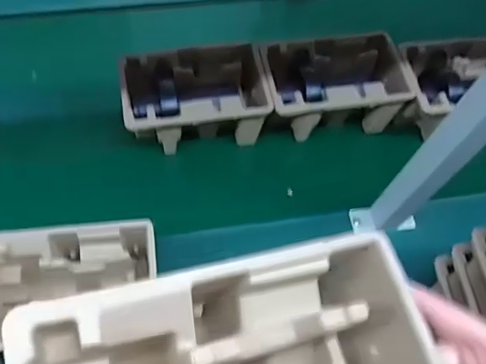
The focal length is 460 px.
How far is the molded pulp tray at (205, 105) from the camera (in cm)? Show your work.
Edge pixels: (120, 99), (271, 99)
Actual size ≈ 24.6 cm
Size in the image = 271 - 120 = 151 px
Distance from the camera = focal length · actual size / size in the image = 460 · 24.6 / 151 = 74.9 cm
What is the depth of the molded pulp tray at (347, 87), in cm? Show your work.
Edge pixels: (271, 94), (415, 79)
Actual size ≈ 24.1 cm
Size in the image = √((415 - 271)² + (94 - 79)²) = 145 px
Distance from the camera = focal length · actual size / size in the image = 460 · 24.1 / 145 = 76.5 cm
